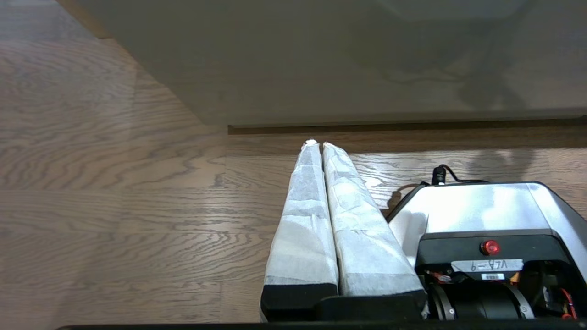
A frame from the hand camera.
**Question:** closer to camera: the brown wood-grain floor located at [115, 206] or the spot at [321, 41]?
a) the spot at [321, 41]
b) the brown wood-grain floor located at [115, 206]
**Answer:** a

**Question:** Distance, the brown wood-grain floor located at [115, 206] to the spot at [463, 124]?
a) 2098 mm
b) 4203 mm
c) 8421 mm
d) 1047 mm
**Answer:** d

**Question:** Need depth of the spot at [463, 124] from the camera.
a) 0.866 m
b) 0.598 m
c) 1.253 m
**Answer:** a

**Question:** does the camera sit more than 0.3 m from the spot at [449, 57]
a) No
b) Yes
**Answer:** b

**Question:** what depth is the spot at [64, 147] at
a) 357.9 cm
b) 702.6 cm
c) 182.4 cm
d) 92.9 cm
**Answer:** d

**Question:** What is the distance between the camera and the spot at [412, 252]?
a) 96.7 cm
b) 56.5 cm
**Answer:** b

